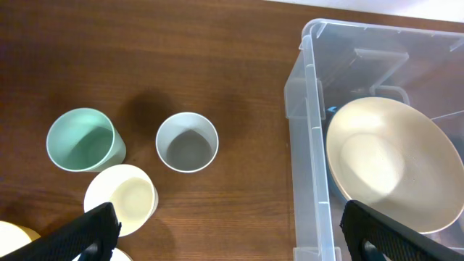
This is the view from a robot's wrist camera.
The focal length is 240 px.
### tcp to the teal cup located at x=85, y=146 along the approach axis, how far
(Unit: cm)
23cm

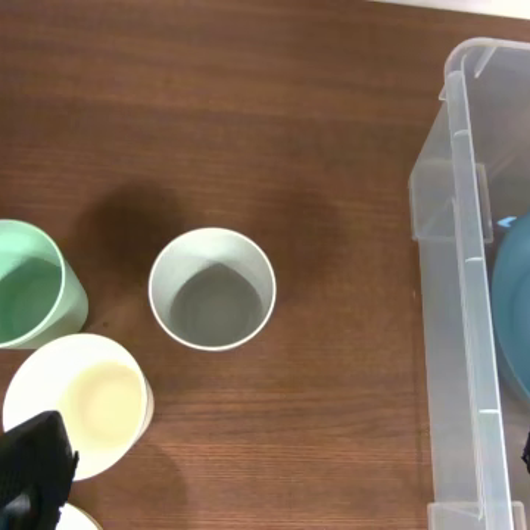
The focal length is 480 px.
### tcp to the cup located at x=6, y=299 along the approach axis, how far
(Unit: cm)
23cm

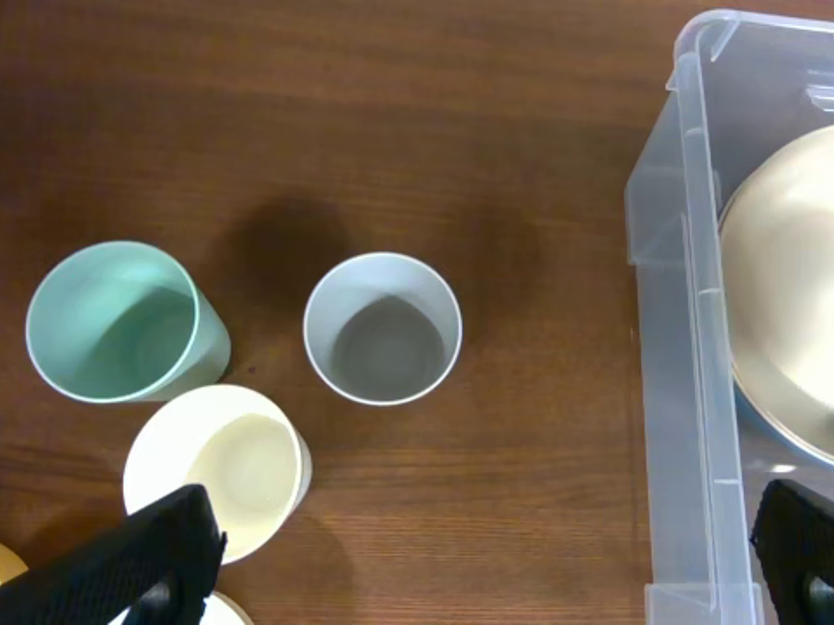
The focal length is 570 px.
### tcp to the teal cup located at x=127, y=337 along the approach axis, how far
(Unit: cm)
22cm

